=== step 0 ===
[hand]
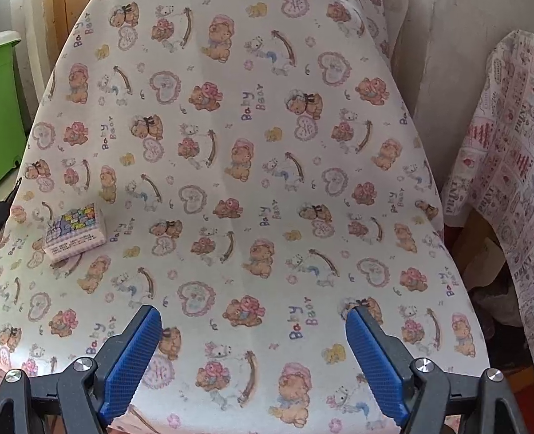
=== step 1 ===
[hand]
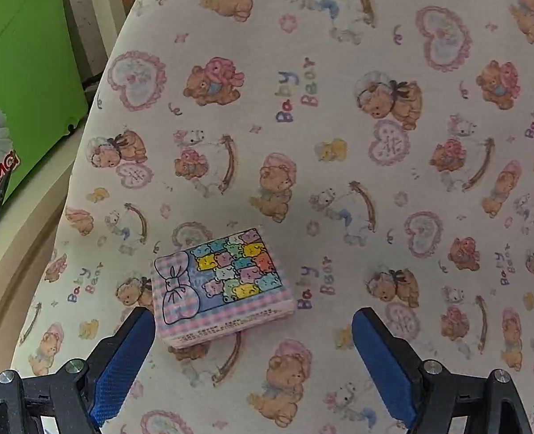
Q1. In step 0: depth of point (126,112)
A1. 10.0 inches

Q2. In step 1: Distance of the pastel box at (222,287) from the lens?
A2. 5.4 inches

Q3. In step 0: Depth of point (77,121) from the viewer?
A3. 9.9 inches

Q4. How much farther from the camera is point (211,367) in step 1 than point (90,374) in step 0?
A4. 2.9 inches

